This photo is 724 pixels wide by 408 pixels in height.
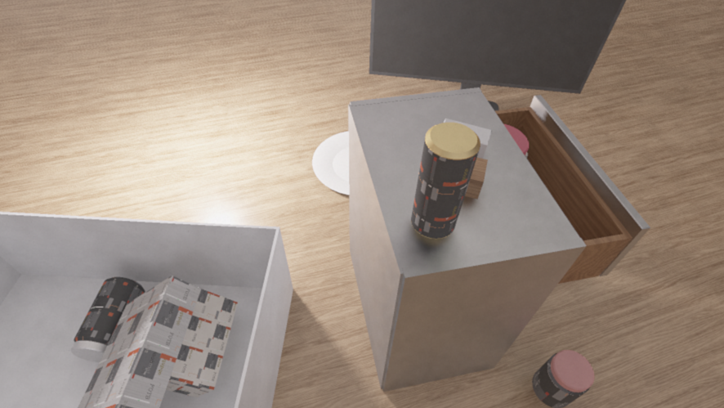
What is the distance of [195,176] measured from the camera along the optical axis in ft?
3.62

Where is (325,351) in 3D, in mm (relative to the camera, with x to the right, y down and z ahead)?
(-71, 289, 801)

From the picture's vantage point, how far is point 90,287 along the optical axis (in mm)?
879

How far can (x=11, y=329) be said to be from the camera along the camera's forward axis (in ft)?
2.68

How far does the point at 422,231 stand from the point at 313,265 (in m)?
0.50

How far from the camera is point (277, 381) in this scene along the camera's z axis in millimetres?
764

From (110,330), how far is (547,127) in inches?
33.29

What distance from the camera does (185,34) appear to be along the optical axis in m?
1.59

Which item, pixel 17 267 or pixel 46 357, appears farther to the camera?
pixel 17 267

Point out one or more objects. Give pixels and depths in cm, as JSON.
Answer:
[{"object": "monitor", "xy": [492, 40], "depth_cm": 109.4}, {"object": "box", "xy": [203, 346], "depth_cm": 72.2}, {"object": "jar", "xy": [563, 378], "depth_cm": 67.4}]

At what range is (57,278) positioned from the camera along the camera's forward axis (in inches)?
35.12

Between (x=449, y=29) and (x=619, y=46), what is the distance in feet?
3.09

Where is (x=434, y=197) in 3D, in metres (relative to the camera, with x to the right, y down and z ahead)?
(0.075, -0.007, 0.423)

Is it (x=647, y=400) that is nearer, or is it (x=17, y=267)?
(x=647, y=400)

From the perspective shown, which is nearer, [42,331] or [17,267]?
[42,331]

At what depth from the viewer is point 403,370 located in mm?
685

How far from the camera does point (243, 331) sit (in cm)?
82.2

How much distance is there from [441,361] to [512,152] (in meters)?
0.36
